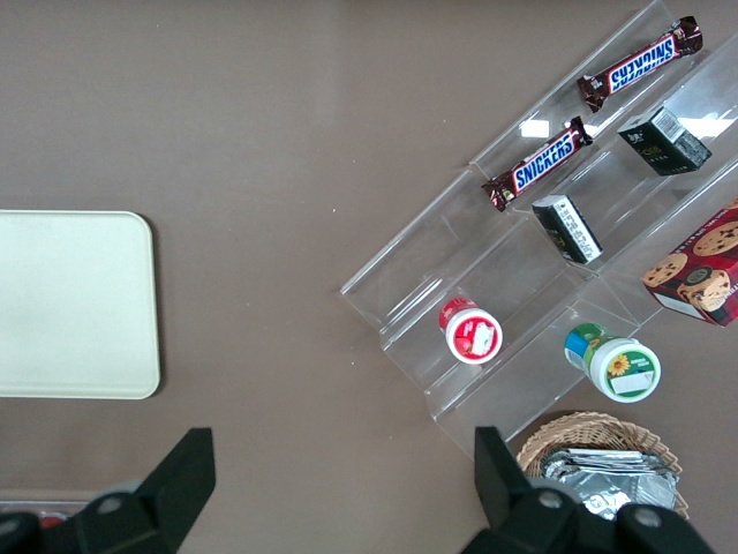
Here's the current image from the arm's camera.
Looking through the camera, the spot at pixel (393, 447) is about 25.2 in away.
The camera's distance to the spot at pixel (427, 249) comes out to 23.4 in.
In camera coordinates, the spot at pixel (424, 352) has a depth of 23.6 in.
